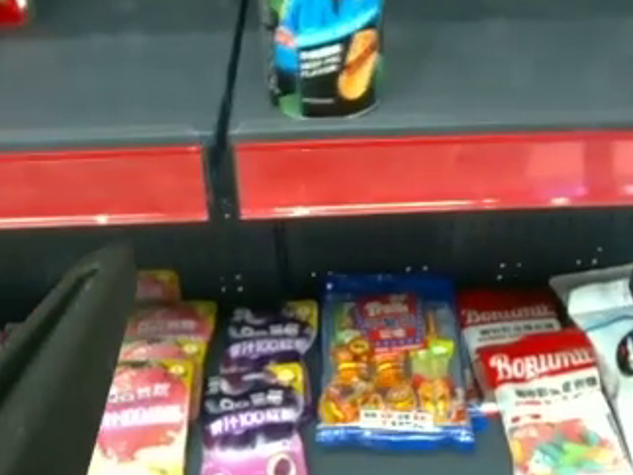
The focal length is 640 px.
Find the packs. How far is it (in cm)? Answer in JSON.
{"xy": [392, 354], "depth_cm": 70.8}
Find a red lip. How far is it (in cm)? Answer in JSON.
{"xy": [498, 167], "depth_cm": 33.8}
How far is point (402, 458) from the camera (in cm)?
64.9
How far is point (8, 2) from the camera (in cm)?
45.2
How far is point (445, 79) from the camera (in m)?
0.376
